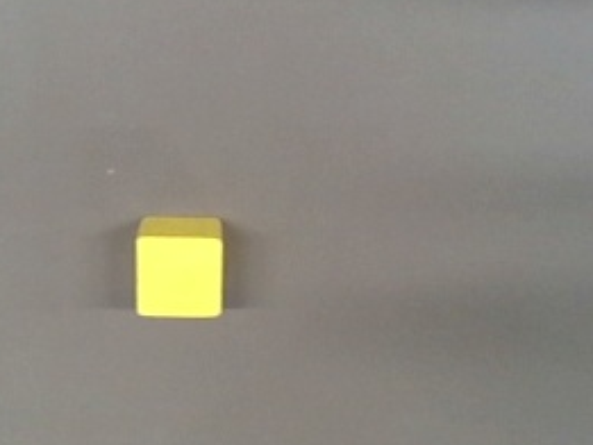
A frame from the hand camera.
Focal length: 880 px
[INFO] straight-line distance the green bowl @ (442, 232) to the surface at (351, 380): Not visible.
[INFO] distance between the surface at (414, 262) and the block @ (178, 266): 16.0 cm.
